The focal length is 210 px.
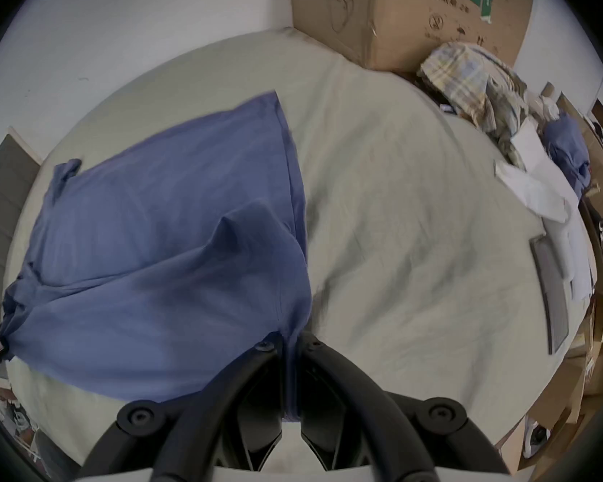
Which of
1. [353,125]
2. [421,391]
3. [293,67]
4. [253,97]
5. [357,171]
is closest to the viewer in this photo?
[421,391]

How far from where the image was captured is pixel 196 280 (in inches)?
5.86

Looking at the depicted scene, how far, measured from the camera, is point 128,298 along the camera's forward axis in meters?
0.139

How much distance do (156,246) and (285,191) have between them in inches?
5.17

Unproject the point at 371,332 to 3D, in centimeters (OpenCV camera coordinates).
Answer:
(5.2, 6.7, 13.6)

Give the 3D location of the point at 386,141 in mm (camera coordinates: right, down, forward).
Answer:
(97, -113, 204)

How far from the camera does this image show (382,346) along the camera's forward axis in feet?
0.432

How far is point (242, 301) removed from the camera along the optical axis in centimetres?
14.4

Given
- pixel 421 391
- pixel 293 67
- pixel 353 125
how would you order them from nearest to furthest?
pixel 421 391 → pixel 353 125 → pixel 293 67

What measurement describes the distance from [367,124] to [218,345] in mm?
273

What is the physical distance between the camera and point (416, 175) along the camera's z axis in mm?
186

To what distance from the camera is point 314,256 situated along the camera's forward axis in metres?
0.158

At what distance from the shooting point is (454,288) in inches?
5.64

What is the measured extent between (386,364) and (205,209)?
0.650 feet

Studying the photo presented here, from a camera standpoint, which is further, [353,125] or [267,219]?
[353,125]

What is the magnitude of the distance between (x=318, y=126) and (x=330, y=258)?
0.516 feet

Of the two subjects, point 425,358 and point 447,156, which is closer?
point 425,358

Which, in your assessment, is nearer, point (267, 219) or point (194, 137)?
point (267, 219)

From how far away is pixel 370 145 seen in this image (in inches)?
7.91

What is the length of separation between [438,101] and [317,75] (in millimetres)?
214

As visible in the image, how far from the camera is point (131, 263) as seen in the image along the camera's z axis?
0.156 meters

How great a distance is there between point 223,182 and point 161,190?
0.251 ft

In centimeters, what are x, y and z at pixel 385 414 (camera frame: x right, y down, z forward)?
(2.5, 4.9, 4.2)
